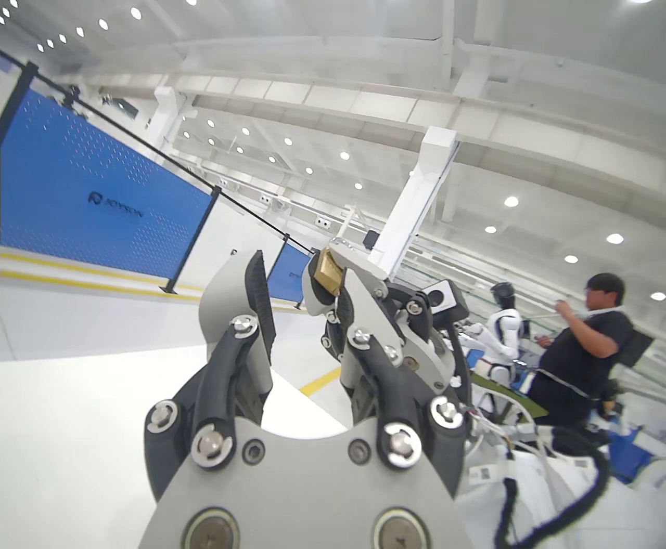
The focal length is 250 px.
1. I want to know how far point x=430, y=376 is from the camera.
0.19 metres.
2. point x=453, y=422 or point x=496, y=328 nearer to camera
Point x=453, y=422.
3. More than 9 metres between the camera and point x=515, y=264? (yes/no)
No.
